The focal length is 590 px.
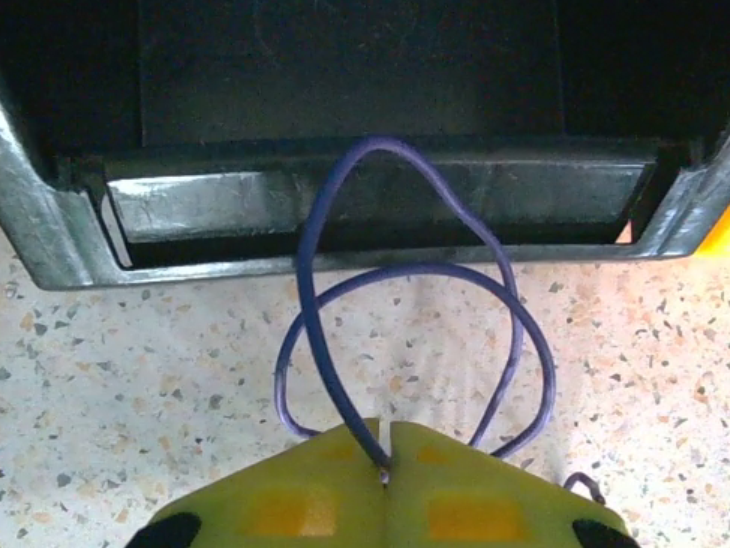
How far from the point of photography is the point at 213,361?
130mm

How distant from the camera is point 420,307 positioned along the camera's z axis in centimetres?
13.6

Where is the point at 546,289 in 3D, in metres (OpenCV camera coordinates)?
(0.044, 0.004, 0.140)

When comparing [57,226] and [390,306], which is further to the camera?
[390,306]

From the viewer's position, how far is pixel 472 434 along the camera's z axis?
0.450ft

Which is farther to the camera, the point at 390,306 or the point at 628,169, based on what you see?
the point at 390,306

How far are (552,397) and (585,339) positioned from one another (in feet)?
0.05

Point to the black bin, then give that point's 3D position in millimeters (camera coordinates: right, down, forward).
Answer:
(347, 207), at (-3, -11, 96)

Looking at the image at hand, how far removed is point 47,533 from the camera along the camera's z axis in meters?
0.13

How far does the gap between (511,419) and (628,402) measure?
3.0cm

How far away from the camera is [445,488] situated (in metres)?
0.07

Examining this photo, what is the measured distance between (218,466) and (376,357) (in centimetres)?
4.2

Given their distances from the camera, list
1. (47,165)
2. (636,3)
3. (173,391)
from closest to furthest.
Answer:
1. (47,165)
2. (636,3)
3. (173,391)

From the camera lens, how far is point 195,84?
0.13m

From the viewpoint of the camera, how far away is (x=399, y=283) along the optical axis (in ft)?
0.44

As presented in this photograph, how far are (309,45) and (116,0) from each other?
4.1 centimetres

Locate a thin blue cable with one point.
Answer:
(411, 270)

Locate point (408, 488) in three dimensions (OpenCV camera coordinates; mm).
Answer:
(5, 25, 70)

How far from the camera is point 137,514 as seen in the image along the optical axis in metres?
0.13
